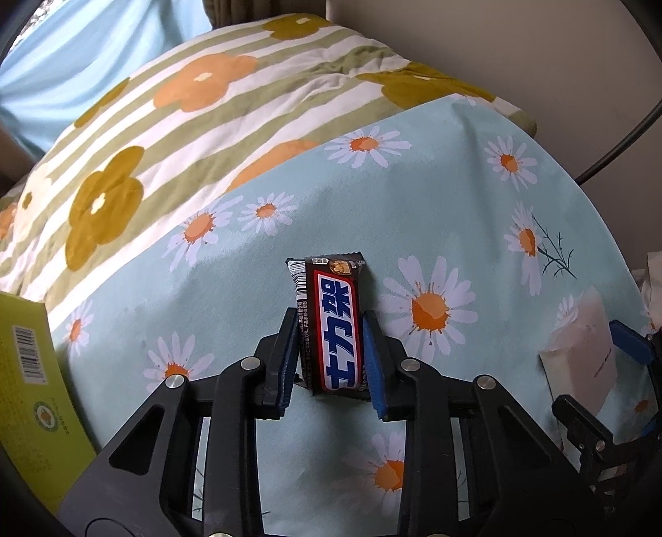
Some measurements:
Point <456, 316> closer than 0.09 m to the lens? -> no
Of point <408, 205> and point <419, 71>, which lies nearer to the camera? -> point <408, 205>
Point <219, 209> vs point <316, 106>: is the first one farther from the camera? -> no
If you stretched a string from point <408, 205> straight to point <419, 71>, how long would it be? In m, please. Just the number. -> 0.515
